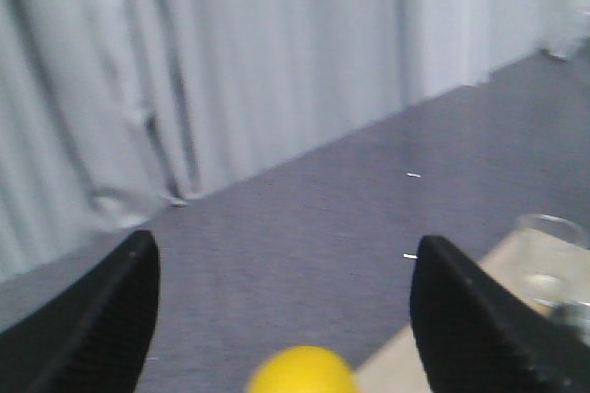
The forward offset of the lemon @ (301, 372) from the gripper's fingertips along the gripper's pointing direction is 139mm.
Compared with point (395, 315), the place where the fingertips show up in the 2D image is higher.
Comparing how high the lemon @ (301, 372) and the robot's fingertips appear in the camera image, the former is lower.
